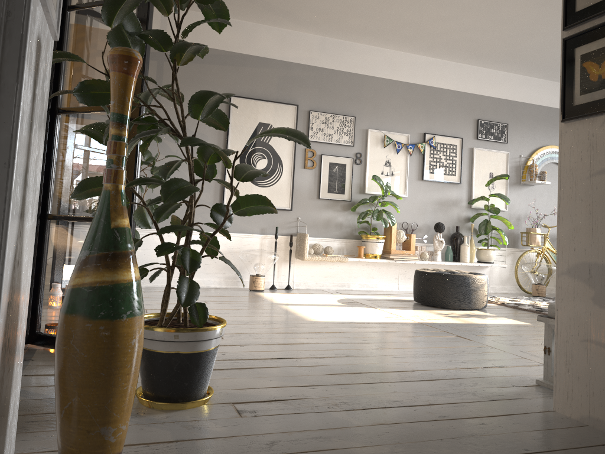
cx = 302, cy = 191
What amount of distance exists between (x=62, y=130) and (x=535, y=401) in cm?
259

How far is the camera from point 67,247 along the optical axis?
2621mm

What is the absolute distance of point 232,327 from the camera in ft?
11.4

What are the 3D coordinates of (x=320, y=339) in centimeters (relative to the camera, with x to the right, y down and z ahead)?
(11, 92, 326)

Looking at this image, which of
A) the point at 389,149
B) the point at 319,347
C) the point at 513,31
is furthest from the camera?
the point at 389,149

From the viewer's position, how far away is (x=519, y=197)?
7.16m

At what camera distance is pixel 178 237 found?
6.80 ft

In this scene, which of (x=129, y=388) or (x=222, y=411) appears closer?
(x=129, y=388)

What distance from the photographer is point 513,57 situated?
259 inches

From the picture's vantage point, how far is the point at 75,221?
2.61m

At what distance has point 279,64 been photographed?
6.06m

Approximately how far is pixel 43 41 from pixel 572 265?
202 centimetres

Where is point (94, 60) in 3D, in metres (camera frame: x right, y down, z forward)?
(-1.06, -0.67, 2.67)

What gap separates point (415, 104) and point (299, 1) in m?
2.14

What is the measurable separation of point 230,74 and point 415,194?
2.71 m

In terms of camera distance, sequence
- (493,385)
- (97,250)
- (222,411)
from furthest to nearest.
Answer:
(493,385) > (222,411) > (97,250)

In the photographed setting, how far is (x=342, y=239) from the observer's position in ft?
20.3

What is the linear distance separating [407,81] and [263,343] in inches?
179

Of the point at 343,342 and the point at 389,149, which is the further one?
the point at 389,149

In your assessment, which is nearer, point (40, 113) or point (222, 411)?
point (40, 113)

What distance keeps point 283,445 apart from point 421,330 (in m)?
2.35

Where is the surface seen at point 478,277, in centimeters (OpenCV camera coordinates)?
(169, 83, 502)

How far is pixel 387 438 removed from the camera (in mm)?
1723
